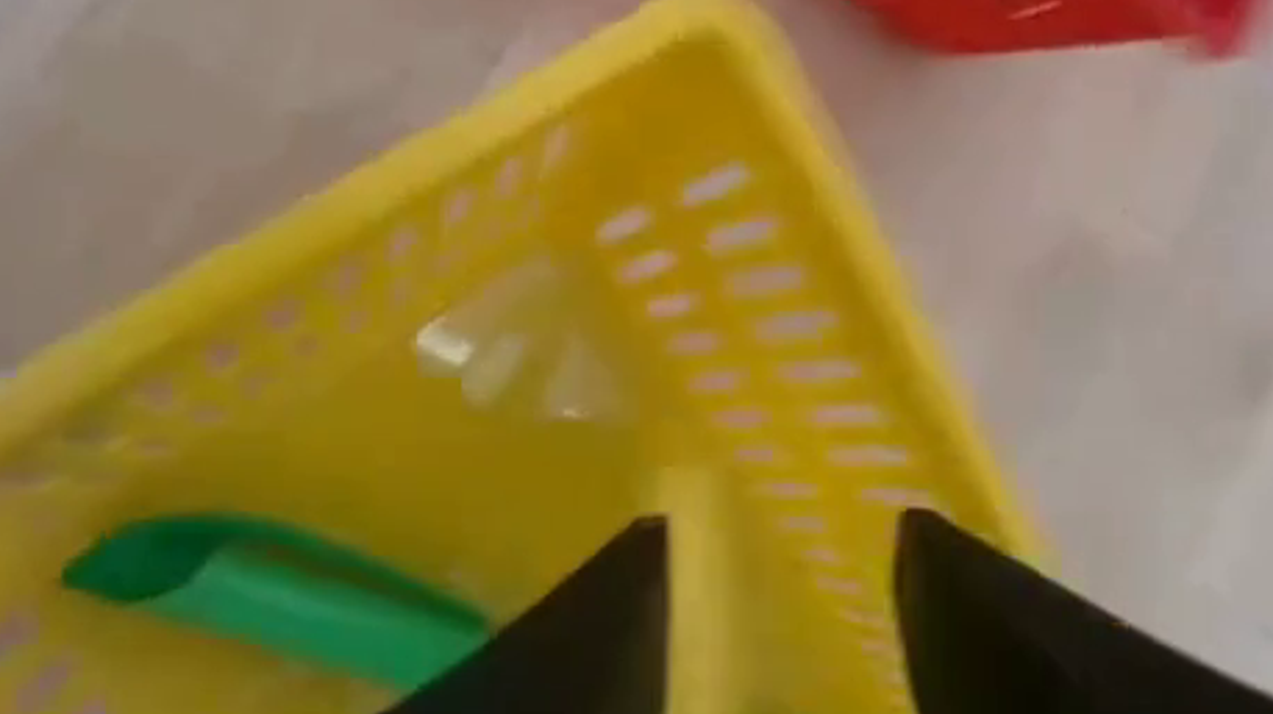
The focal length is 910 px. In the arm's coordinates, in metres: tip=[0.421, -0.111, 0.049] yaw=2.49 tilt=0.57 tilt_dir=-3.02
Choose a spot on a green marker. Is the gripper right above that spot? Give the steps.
Green marker: at (284, 593)
Spot straight below the gripper: (628, 506)
Offset right in the image ≈ -0.054 m
Offset up in the image ≈ -0.011 m
Image right, in the arm's axes = (cos(yaw), sin(yaw)) = (cos(2.49), sin(2.49)) = (-0.795, 0.606)
Image up, in the arm's axes = (-sin(yaw), cos(yaw)) = (-0.606, -0.795)
Move = offset right × image right + offset up × image up = -0.054 × (-0.795, 0.606) + (-0.011) × (-0.606, -0.795) = (0.050, -0.024) m
New position = tip + move = (0.421, -0.111) + (0.050, -0.024) = (0.471, -0.135) m
Length of the move = √(0.050² + (-0.024)²) = 0.055 m
Lined up (within 0.02 m)? 0.055 ≥ 0.02, so no
